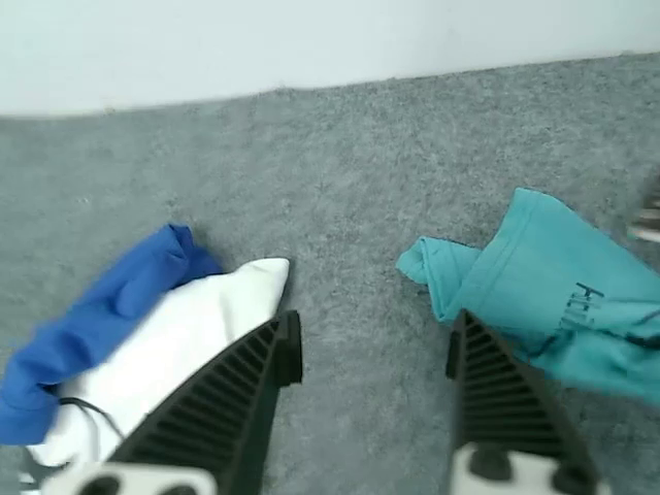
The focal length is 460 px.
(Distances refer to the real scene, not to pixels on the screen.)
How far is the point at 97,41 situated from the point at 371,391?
0.39 m

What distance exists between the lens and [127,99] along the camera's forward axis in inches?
18.87

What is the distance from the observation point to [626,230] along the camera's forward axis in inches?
13.64

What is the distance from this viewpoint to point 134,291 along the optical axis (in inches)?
11.86

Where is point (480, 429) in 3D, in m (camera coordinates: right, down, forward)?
(0.028, 0.033, 0.086)

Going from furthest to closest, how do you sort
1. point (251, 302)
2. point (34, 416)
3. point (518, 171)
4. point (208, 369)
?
point (518, 171) → point (251, 302) → point (34, 416) → point (208, 369)

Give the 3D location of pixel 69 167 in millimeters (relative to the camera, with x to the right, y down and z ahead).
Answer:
(-251, -79, 453)

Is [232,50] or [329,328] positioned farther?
[232,50]

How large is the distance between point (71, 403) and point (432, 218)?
0.934 feet

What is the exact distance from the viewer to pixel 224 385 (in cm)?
10.0

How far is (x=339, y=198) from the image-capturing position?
0.39 meters

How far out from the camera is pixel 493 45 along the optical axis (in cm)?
42.8

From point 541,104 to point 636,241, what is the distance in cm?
14.6

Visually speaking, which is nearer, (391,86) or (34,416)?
(34,416)

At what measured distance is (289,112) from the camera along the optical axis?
44.9cm

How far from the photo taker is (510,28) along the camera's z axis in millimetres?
413

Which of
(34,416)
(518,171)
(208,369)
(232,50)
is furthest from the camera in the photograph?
(232,50)

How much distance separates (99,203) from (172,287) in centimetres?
15.9

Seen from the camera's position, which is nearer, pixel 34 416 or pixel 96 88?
pixel 34 416

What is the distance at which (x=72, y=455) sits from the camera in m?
0.29

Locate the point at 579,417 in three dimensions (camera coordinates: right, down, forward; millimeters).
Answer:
(156, 105, 292)

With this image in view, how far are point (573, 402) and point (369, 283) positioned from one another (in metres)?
0.15

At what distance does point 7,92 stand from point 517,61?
19.89 inches
